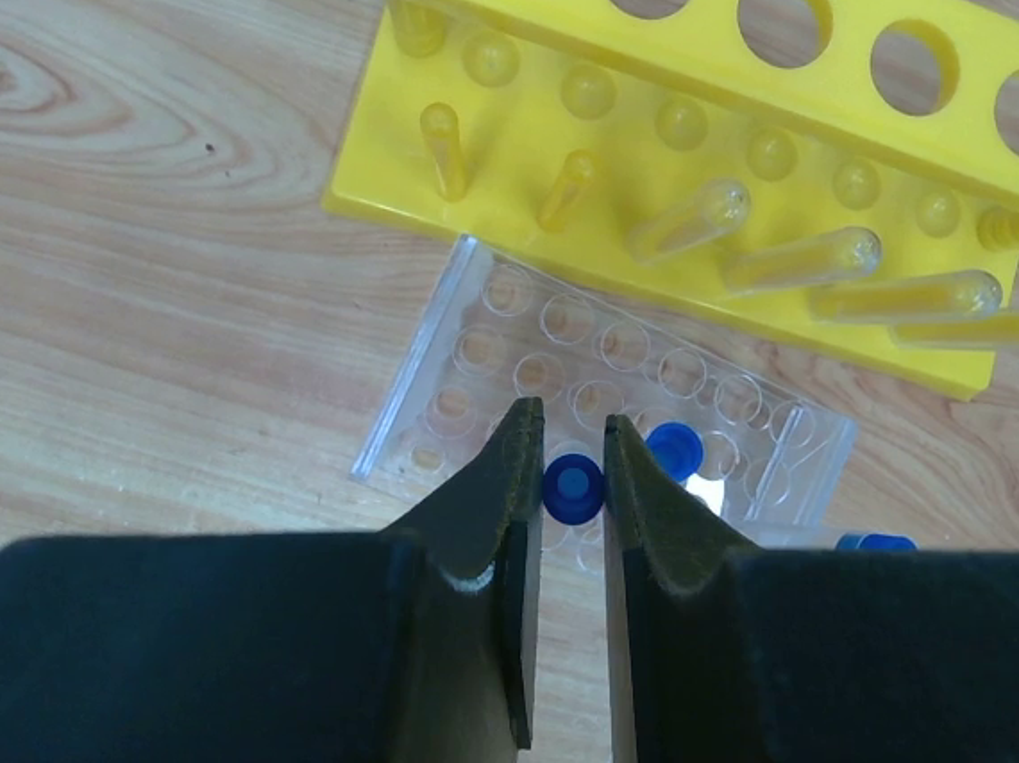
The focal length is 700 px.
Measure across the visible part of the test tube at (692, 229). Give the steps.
Real span ≈ 1.1 cm
Endpoints: (680, 204), (700, 244)
Span in pixels = √((700 − 680)² + (244 − 204)²) = 45 px
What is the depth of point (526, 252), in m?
0.219
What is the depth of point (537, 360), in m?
0.232
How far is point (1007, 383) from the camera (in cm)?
25.9
